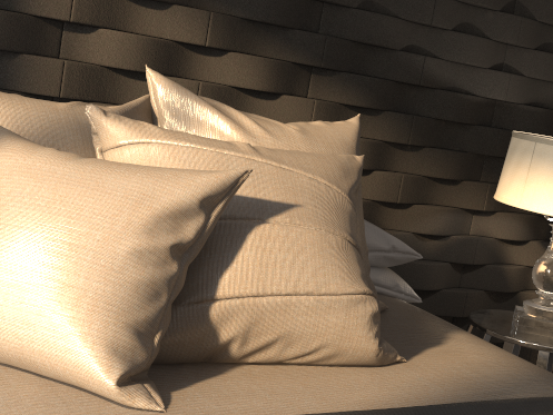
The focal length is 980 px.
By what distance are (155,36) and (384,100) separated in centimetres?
82

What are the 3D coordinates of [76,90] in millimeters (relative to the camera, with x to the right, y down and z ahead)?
(-529, -310, 2620)

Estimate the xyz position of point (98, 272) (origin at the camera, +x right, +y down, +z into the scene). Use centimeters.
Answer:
(-28, 10, 157)

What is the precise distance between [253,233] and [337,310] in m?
0.22

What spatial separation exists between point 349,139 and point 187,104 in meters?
0.44

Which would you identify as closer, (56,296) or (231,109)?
(56,296)

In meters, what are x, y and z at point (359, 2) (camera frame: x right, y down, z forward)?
(0.26, -0.64, 3.05)

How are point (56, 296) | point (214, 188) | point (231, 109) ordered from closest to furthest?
1. point (56, 296)
2. point (214, 188)
3. point (231, 109)

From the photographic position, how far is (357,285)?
190 centimetres

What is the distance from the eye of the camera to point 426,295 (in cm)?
347

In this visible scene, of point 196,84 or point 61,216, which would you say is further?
point 196,84

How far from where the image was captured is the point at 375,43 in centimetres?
308

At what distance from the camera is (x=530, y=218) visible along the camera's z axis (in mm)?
3622

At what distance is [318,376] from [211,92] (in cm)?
120

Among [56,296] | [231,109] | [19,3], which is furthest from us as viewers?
[19,3]

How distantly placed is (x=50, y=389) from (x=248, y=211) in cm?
50

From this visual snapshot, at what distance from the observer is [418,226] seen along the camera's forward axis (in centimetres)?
335

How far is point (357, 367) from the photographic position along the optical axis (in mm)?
1946

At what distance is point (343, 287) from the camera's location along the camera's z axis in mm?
1874

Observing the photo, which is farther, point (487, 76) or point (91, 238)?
point (487, 76)

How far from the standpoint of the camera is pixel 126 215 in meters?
1.63

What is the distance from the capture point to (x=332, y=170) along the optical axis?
2.07 metres

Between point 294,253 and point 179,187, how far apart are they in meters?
0.29
